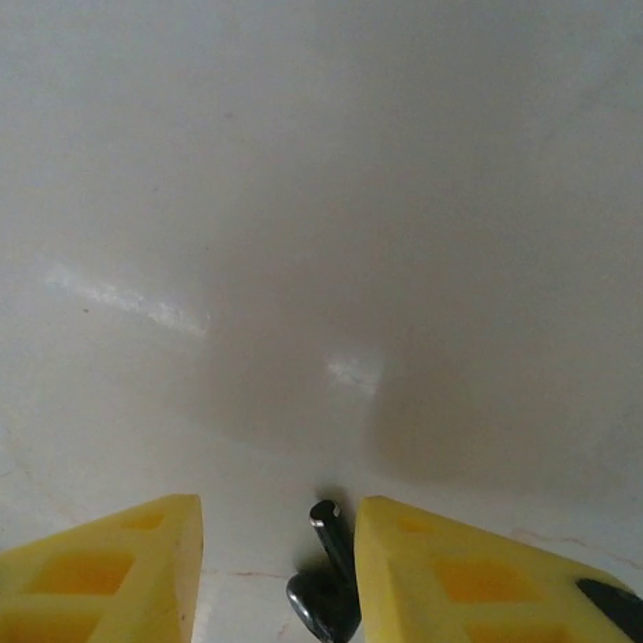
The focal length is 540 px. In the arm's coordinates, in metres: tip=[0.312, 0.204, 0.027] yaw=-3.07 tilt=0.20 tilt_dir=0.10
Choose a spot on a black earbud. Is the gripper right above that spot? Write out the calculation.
Black earbud: at (324, 597)
Where the gripper would land: (292, 470)
Error right in the image ≈ 0.008 m
Error up in the image ≈ -0.029 m
Image right, in the arm's axes = (cos(yaw), sin(yaw)) = (cos(-3.07), sin(-3.07)) = (-0.997, -0.072)
Image up, in the arm's axes = (-sin(yaw), cos(yaw)) = (0.072, -0.997)
Move = error right × image right + error up × image up = 0.008 × (-0.997, -0.072) + (-0.029) × (0.072, -0.997) = (-0.010, 0.028) m
New position = tip + move = (0.312, 0.204) + (-0.010, 0.028) = (0.302, 0.232) m
Length of the move = √((-0.010)² + 0.028²) = 0.030 m
Lined up (within 0.02 m)? 0.030 ≥ 0.02, so no
